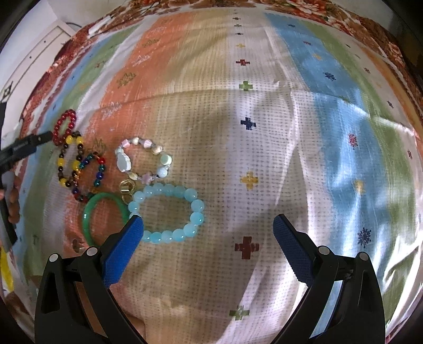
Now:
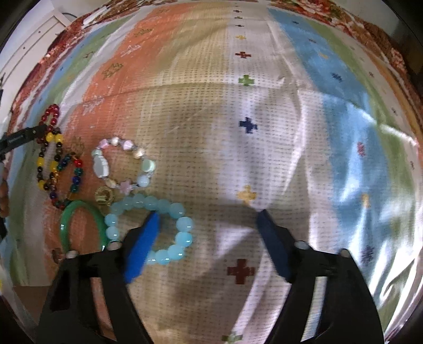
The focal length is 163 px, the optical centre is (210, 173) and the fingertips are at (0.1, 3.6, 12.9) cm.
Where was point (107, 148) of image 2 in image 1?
[129, 147]
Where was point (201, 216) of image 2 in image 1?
[211, 199]
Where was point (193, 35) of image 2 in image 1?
[197, 45]
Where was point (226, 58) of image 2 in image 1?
[228, 66]
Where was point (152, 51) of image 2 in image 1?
[161, 62]
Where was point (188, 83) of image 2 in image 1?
[196, 90]
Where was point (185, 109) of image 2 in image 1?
[196, 113]
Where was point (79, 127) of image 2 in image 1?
[100, 130]
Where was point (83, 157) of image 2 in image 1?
[105, 156]
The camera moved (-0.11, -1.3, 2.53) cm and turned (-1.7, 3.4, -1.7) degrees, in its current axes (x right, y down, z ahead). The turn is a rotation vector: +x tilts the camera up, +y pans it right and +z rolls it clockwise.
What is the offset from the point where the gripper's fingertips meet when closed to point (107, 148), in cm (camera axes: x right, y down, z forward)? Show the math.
Match in image 1: (129, 147)
Lens distortion: too large to triangulate
Estimated depth ~ 13.5 cm
Right of the camera ~ -10.1 cm
Down from the camera ~ -2.4 cm
Offset = (right, down, depth) - fingertips = (-10.1, -2.4, 13.5) - (0.1, 3.6, 12.9) = (-10.2, -6.0, 0.6) cm
Between the fingers? no
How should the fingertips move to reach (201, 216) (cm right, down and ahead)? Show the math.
Match in image 1: (211, 199)
Lens distortion: small
Corrected for the turn = (211, 199) rotated by (1.7, -3.4, 1.7) degrees = (201, 194)
Shift in y = 194 - 216 = -22 px
Pixels from centre = 194 - 173 = 21 px
Depth = (focal length * move down - pixels from centre * move ahead) / shift = (163 * (-1.3) - 21 * 2.53) / (-22) = (-211.9 - 53.13) / (-22) = -265.03 / (-22) = 12.0 cm
Right of the camera = (x - centre x) * depth / focal length = (201 - 210) * 12.0 / 163 = -0.7 cm
Down from the camera = (y - centre y) * depth / focal length = (216 - 173) * 12.0 / 163 = 3.2 cm
Offset = (right, down, depth) - fingertips = (-0.7, 3.2, 12.0) - (0.1, 3.6, 12.9) = (-0.8, -0.4, -0.9) cm
Between the fingers? yes
